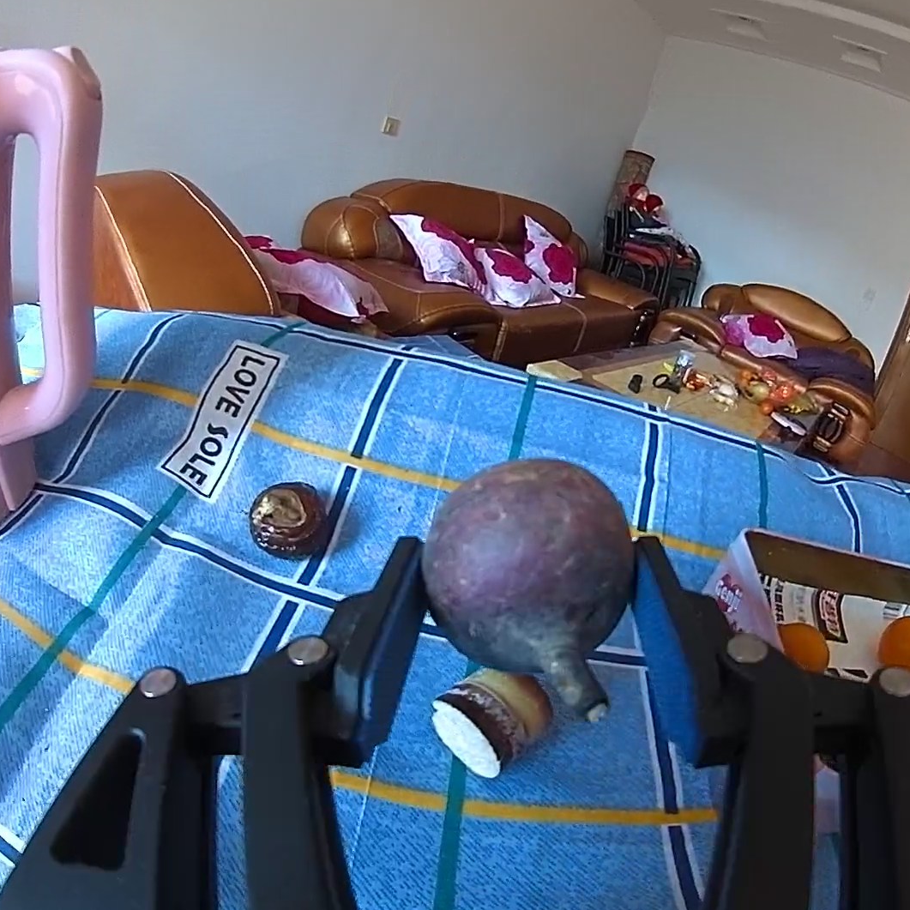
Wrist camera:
If the dark round fruit located at 531,548 were perfectly sharp in this shot, would any blur on the small dark shiny fruit located at 287,521 come from it being behind the focus or in front of the focus? behind the focus
Sweeping sideways from the photo's centre, which direction gets you to the small dark shiny fruit located at 287,521 before you hit the edge, left or right? left
After rotating the image 360 degrees, does the dark round fruit located at 531,548 appear to the left of the small dark shiny fruit located at 287,521? no
A gripper starting at the camera moves straight at a fixed speed. Which of the small dark shiny fruit located at 287,521 or the dark round fruit located at 531,548 takes more time to reach? the small dark shiny fruit
